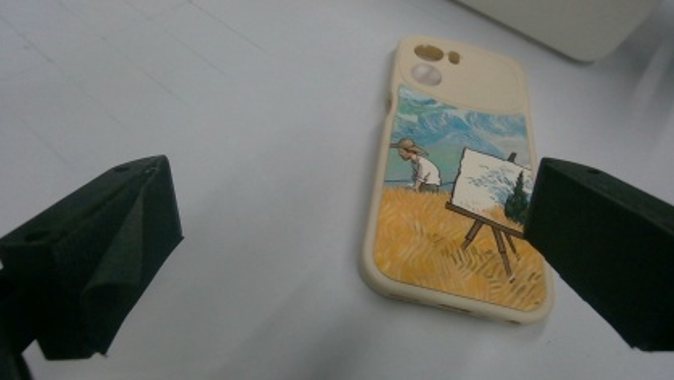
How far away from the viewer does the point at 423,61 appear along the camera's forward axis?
212mm

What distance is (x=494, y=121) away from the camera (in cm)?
19.1

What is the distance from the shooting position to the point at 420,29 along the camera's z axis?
0.25 m

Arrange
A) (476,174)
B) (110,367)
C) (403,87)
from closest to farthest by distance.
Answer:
1. (110,367)
2. (476,174)
3. (403,87)

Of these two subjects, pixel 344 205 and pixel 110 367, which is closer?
pixel 110 367

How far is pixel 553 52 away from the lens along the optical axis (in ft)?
0.83

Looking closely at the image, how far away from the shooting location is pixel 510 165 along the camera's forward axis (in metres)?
0.17

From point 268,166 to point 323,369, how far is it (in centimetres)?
9.4

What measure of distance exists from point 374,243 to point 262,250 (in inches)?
1.89

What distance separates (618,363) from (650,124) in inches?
6.48

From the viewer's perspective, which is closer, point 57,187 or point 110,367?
point 110,367

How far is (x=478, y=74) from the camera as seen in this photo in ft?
0.69

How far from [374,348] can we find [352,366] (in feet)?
0.04

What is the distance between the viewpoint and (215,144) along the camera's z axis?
0.17 meters

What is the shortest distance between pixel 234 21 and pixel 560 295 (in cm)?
24.0

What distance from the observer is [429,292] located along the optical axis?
136mm

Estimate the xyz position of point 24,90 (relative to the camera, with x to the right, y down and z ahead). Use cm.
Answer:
(-16.1, -5.1, 17.8)

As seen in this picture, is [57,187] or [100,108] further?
[100,108]

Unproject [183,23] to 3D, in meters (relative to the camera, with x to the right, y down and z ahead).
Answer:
(-0.098, -0.106, 0.221)

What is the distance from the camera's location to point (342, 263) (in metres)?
0.15

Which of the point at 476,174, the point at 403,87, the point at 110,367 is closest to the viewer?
the point at 110,367

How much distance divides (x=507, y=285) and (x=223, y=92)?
0.557 ft

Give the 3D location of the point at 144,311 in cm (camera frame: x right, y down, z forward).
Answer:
(-7.3, 4.6, 13.1)
